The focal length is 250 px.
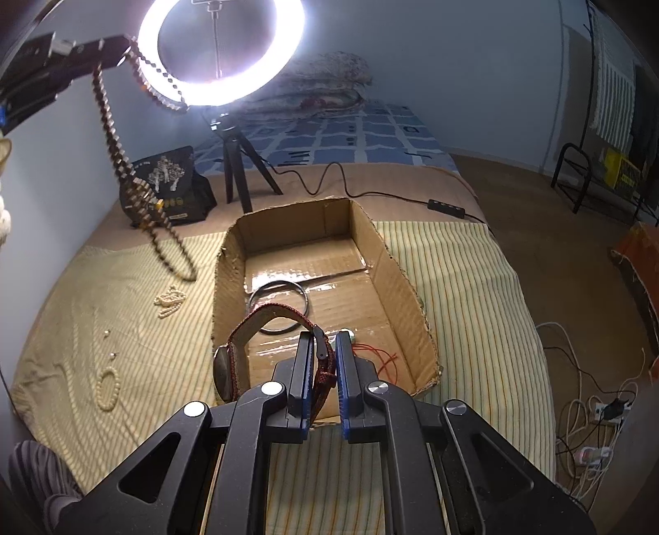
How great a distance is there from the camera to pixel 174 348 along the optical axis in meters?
0.260

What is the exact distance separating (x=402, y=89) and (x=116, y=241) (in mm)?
1594

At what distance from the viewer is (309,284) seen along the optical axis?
305mm

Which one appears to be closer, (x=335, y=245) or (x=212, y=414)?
(x=212, y=414)

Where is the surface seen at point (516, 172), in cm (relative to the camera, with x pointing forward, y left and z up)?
(127.5, -133.5, 70.4)

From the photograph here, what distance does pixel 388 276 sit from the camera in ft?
0.844

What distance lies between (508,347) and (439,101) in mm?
1584

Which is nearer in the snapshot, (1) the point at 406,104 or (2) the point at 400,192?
(2) the point at 400,192

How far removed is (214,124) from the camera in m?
0.335

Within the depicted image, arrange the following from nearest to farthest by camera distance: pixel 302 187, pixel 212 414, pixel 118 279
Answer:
pixel 212 414
pixel 118 279
pixel 302 187

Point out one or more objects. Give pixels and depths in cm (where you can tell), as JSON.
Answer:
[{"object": "pearl bracelet", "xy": [108, 389]}, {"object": "cardboard box", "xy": [394, 264], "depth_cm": 24.2}, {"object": "red watch", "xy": [230, 366], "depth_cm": 11.6}, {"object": "striped cloth", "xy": [474, 296], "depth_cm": 27.2}, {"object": "metal bangle", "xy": [307, 300]}]

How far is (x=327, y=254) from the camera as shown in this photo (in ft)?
1.111

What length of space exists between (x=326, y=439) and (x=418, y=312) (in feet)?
0.456

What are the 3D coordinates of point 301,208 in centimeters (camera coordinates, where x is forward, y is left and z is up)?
(33.0, 3.0, 8.6)

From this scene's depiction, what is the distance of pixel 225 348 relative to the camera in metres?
0.121

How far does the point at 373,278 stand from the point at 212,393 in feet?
0.730

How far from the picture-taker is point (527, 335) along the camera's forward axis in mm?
231

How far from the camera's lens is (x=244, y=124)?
3.316ft
